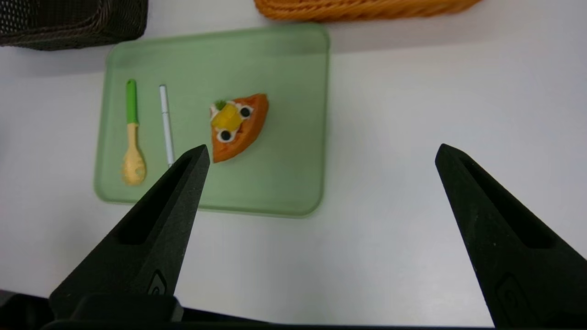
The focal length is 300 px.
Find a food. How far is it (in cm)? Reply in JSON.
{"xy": [237, 115], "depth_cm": 37.8}
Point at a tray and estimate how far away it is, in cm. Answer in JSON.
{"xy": [213, 67], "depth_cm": 45.5}
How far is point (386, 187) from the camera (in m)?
0.372
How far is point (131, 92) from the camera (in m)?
0.478
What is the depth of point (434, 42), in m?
0.375
